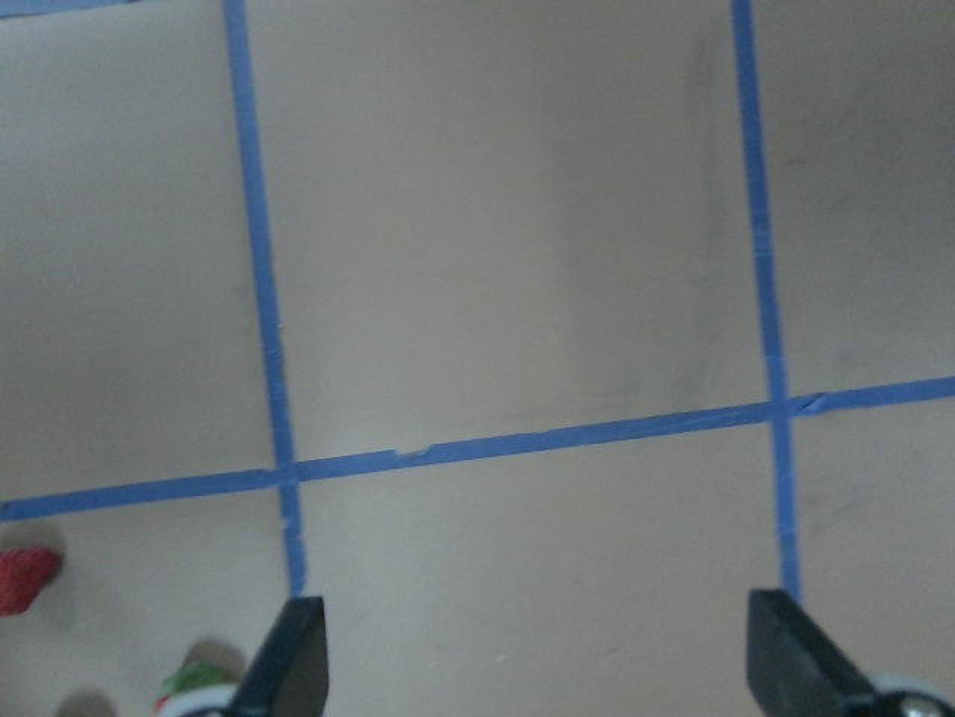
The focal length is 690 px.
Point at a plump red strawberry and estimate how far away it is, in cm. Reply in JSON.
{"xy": [27, 568], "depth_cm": 31.9}
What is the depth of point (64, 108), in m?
0.330
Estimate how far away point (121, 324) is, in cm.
33.4
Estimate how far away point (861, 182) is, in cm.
34.0
